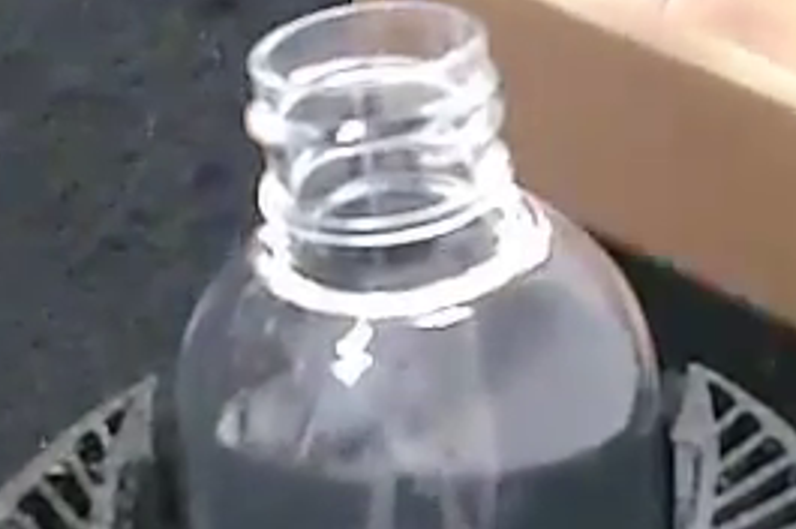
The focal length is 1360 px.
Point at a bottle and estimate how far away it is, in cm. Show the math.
Position in the image: (428, 458)
Endpoints: (186, 496), (667, 486)
Size in pixels = sqrt((667 - 186)^2 + (496 - 486)^2) = 481 px
Actual size ≈ 4.1 cm
Distance from the camera = focal length * actual size / size in pixels = 1360 * 4.1 / 481 = 11.6 cm
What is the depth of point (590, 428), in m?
0.11
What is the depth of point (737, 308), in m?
0.26
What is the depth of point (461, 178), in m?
0.11
